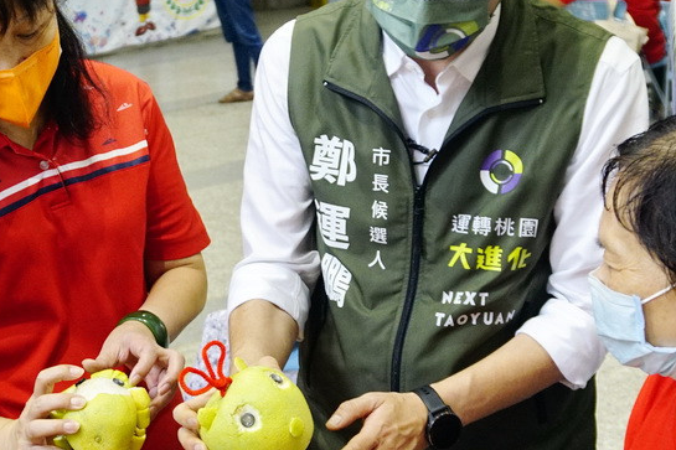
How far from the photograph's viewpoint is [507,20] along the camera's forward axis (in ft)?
5.67

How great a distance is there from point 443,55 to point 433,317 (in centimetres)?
34

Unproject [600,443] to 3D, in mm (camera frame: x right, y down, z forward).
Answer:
(768, 638, 3825)

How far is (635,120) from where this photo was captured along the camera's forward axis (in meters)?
1.70

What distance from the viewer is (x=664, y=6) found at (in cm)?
671

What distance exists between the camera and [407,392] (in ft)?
5.48

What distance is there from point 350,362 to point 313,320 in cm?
14

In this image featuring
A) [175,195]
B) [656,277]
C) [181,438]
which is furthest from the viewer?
[175,195]

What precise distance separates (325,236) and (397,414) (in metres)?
0.31

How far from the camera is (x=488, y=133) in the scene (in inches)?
66.6

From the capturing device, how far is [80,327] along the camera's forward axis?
5.81ft

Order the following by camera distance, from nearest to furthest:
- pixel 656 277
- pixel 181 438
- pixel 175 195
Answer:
pixel 656 277 → pixel 181 438 → pixel 175 195

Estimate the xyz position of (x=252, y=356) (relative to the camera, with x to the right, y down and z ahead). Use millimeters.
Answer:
(-116, 177, 1741)

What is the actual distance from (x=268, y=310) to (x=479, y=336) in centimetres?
30

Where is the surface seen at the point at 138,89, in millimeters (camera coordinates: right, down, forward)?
(-297, -201, 1909)

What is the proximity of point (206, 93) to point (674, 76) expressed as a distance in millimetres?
7880

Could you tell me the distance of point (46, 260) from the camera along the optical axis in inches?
68.1

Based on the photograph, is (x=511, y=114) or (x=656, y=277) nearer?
(x=656, y=277)

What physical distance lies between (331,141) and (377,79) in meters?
0.11

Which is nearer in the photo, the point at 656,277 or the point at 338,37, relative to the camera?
the point at 656,277

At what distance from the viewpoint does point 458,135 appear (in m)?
1.69

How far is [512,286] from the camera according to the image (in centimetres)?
170
